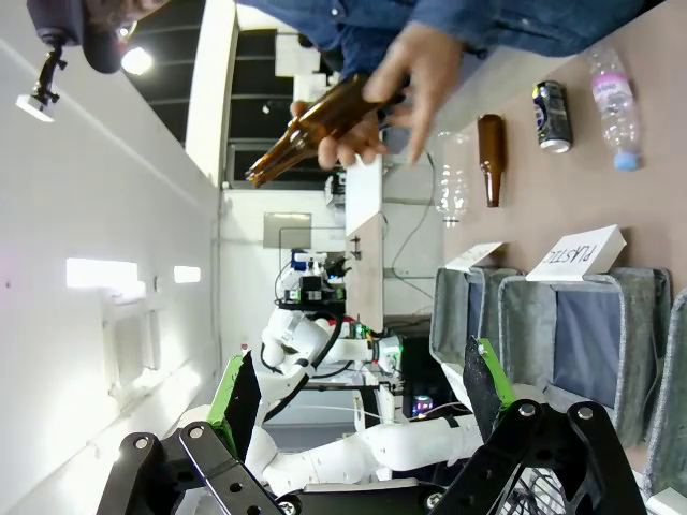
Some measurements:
[request] please estimate depth for the spot at 274,32
Measure in metres. Digits only.
[reply] 5.72
[request] Judging from the image, how far is the dark can at 551,117 from the spot at 60,353 (metres)? Digits only.
[reply] 2.31
